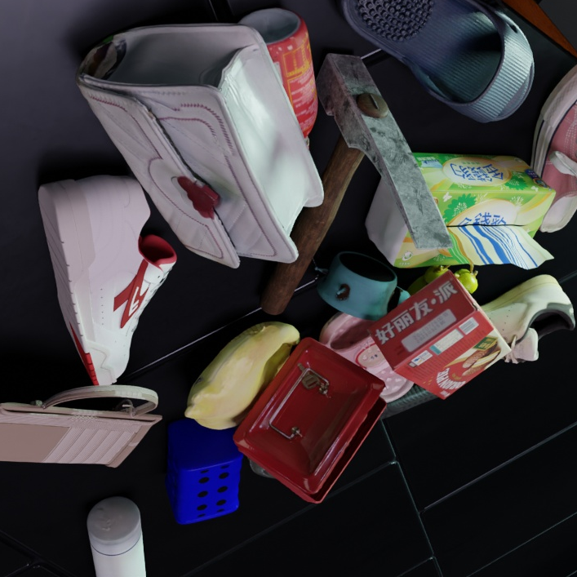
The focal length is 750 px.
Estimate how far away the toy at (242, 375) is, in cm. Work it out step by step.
Opposite edges: (281, 322), (203, 426)
Physical span across the line of sight: about 15.4 cm
Span in the image = sqrt((281 - 203)^2 + (426 - 322)^2) = 130 px
Distance from the camera = focal length * physical span / span in the image = 750 * 15.4 / 130 = 88.8 cm
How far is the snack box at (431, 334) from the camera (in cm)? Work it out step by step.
Opposite edges: (394, 371), (481, 309)
Physical span across the line of sight: about 12.8 cm
Span in the image = sqrt((481 - 394)^2 + (371 - 309)^2) = 107 px
Distance from the camera = focal length * physical span / span in the image = 750 * 12.8 / 107 = 89.7 cm
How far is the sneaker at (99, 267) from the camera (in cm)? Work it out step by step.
Opposite edges: (70, 179), (111, 384)
Physical span across the line of sight: about 19.6 cm
Span in the image = sqrt((111 - 70)^2 + (384 - 179)^2) = 209 px
Distance from the camera = focal length * physical span / span in the image = 750 * 19.6 / 209 = 70.3 cm
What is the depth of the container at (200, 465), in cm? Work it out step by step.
Opposite edges: (188, 418), (188, 524)
Physical span across the line of sight: about 13.4 cm
Span in the image = 524 - 418 = 106 px
Distance from the camera = focal length * physical span / span in the image = 750 * 13.4 / 106 = 94.8 cm
